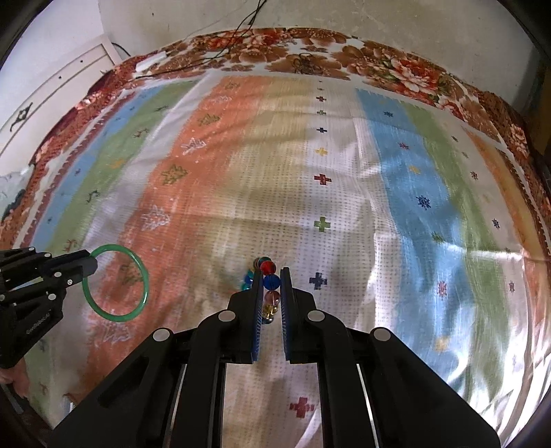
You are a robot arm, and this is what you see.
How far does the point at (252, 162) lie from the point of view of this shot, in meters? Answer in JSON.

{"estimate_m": 0.256}

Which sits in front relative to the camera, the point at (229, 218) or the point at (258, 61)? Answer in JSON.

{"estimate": "point at (229, 218)"}

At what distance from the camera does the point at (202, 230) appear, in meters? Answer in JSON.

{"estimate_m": 0.211}

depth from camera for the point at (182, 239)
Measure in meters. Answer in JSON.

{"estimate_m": 0.206}

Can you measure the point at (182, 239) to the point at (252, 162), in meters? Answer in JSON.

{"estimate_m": 0.127}

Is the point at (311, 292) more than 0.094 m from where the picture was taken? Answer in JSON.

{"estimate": true}

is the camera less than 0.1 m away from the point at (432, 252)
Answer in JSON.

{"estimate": false}

